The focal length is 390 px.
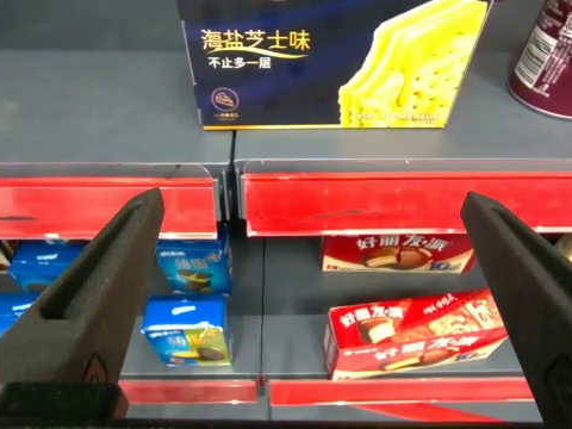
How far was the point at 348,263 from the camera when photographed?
0.64m

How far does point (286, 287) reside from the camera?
2.071 feet

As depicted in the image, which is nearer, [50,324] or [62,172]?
[50,324]

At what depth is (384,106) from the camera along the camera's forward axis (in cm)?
24.2

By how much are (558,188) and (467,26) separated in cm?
11.4

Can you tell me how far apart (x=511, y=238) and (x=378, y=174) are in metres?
0.14

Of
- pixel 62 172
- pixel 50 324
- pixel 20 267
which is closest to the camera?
pixel 50 324

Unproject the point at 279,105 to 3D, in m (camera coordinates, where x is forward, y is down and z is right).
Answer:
(0.241, -0.068, -0.004)

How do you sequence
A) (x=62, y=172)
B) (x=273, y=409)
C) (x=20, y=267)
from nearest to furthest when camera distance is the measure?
(x=62, y=172) → (x=20, y=267) → (x=273, y=409)

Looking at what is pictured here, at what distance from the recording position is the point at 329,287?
2.070 feet

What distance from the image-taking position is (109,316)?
8.4 centimetres

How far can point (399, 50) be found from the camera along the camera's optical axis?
0.705 feet

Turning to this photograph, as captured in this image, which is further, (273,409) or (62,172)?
(273,409)

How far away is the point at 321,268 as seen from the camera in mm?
652

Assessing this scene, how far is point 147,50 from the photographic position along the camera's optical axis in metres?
0.32

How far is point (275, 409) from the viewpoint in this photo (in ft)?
1.88

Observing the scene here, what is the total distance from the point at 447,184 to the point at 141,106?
8.28 inches

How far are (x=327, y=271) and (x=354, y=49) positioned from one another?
47.5cm

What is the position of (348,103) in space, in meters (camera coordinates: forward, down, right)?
(0.240, -0.069, 0.038)

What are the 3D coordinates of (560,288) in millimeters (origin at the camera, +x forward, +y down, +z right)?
(85, 16, 61)

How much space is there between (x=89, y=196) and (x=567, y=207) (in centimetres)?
29.7

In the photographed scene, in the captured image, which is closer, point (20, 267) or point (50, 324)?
point (50, 324)

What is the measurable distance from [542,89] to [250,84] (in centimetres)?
19.6
